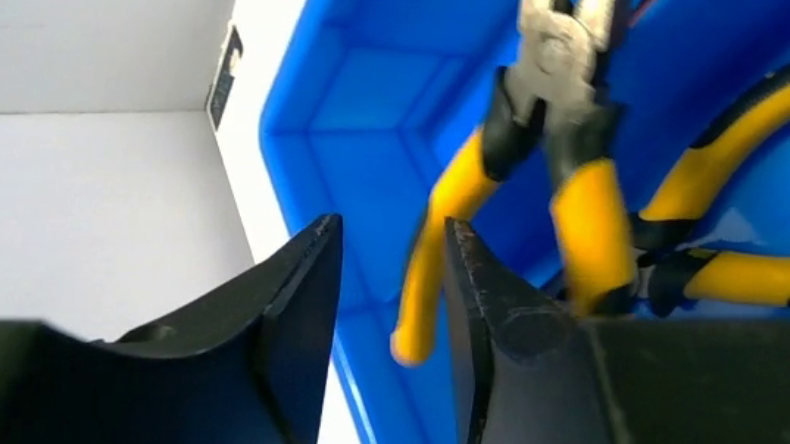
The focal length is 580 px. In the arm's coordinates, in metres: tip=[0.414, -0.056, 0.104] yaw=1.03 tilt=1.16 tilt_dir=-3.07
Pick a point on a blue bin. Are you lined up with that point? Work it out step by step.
Blue bin: at (403, 34)
Going straight down, the gripper lands at: (521, 216)
Offset right in the picture ≈ -0.051 m
Offset up in the picture ≈ 0.062 m
Picture right, in the arm's axes = (cos(yaw), sin(yaw)) = (cos(1.03), sin(1.03)) = (0.515, 0.857)
Picture up, in the arm's axes = (-sin(yaw), cos(yaw)) = (-0.857, 0.515)
Move = offset right × picture right + offset up × picture up = -0.051 × (0.515, 0.857) + 0.062 × (-0.857, 0.515) = (-0.079, -0.012) m
Goal = tip + move = (0.414, -0.056) + (-0.079, -0.012) = (0.335, -0.068) m
Distance to move = √((-0.079)² + (-0.012)²) = 0.080 m
Lined up (within 0.02 m)? 0.080 ≥ 0.02, so no
